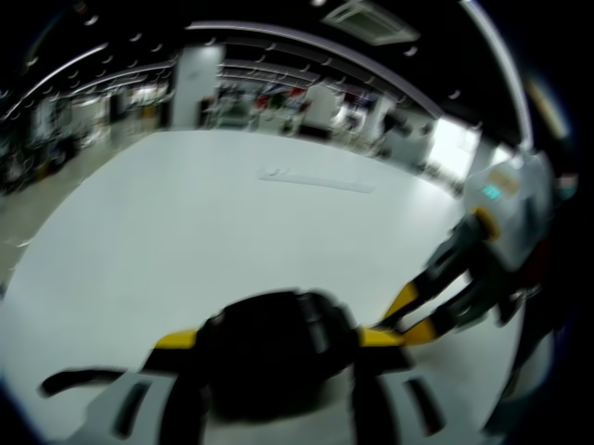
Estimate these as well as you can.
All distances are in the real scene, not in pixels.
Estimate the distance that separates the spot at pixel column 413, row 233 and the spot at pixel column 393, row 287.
Straight line: 19.0cm.

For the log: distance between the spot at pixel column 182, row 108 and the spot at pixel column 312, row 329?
They're about 560.1cm apart.

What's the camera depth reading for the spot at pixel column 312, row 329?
I'd say 8.3cm.

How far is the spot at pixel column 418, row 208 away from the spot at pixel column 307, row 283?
Roughly 46.6cm in a straight line.

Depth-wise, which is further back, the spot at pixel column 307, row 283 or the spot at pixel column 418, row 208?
The spot at pixel column 418, row 208 is the more distant one.

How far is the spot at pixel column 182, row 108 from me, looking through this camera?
That's 372.8cm.

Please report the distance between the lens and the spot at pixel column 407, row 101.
461.5cm.

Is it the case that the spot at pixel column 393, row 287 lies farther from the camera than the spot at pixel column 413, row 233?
no

